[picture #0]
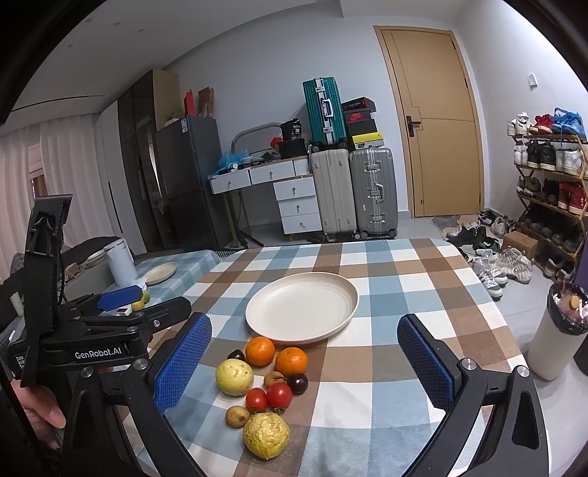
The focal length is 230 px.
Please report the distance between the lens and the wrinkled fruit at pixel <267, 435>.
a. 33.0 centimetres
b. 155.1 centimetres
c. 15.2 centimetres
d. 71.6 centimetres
c

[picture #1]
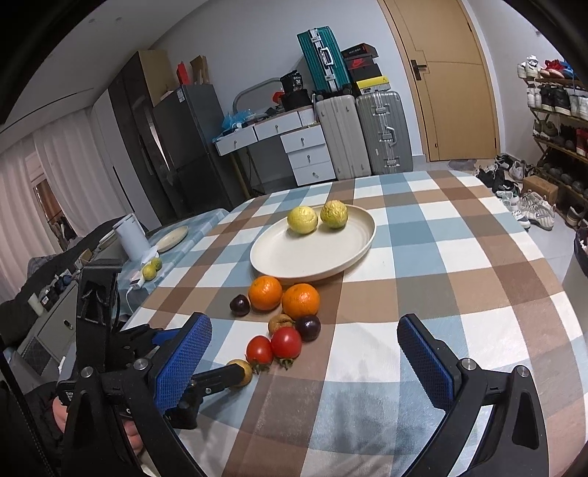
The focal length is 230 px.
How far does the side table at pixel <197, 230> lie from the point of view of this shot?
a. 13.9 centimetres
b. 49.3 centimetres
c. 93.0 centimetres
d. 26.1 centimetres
c

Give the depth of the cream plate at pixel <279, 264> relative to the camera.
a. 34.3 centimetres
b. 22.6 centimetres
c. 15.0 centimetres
a

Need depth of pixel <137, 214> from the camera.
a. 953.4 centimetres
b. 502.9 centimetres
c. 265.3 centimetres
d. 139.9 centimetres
c

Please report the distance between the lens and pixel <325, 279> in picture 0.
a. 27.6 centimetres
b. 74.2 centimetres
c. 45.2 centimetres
c

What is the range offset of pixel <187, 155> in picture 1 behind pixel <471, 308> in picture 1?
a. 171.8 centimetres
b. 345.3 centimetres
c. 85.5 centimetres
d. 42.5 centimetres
a

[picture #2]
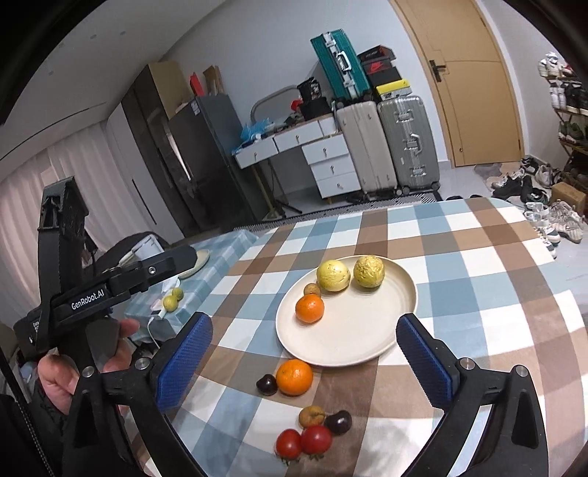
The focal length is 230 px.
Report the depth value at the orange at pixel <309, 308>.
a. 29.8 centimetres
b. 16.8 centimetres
a

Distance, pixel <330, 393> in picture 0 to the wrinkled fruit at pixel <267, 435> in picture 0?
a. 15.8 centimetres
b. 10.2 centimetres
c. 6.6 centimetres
b

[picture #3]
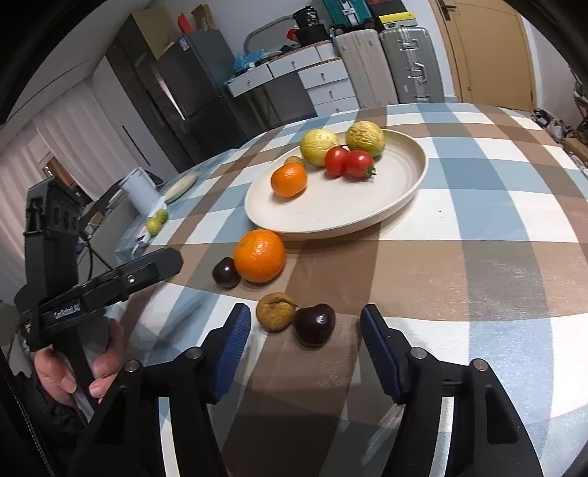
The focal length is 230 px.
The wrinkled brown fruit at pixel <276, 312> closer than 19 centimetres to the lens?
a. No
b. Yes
b

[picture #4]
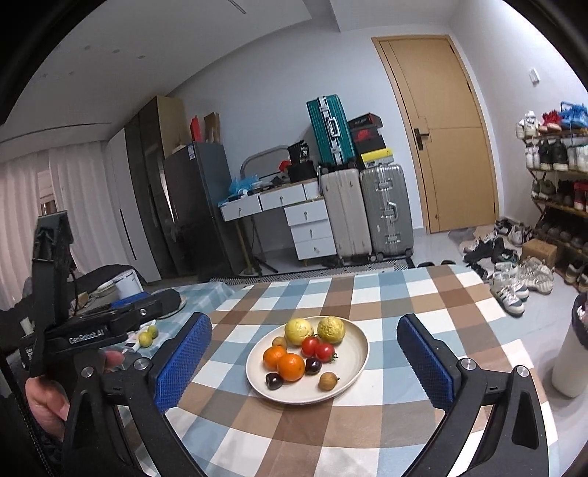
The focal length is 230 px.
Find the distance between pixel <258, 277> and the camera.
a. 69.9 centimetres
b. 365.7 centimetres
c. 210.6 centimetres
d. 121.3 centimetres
c

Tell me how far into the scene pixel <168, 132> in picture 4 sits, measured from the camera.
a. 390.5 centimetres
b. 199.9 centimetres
b

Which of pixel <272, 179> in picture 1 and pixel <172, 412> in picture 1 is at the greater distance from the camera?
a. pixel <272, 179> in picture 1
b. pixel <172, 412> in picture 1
a

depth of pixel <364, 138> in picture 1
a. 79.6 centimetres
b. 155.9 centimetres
b

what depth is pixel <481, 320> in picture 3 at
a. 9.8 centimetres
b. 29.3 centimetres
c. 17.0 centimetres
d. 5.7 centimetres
a

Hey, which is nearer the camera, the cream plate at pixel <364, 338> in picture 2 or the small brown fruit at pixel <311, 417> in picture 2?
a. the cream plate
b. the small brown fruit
b

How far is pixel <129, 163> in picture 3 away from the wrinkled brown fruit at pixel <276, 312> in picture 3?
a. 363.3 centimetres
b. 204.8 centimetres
a

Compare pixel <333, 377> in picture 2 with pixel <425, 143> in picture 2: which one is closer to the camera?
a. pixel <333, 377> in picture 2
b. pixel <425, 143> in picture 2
a

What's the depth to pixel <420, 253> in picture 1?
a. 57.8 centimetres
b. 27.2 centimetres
b

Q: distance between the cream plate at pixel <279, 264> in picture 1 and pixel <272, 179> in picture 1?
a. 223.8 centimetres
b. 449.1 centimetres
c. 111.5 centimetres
a

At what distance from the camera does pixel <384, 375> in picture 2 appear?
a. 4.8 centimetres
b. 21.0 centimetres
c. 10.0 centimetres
b

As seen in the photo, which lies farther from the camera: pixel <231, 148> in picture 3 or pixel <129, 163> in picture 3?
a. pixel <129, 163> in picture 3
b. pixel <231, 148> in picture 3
a

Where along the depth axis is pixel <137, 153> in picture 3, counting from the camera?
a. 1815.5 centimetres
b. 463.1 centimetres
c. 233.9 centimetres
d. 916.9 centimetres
c

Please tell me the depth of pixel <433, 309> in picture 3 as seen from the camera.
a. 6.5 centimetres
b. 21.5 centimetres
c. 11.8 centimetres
c

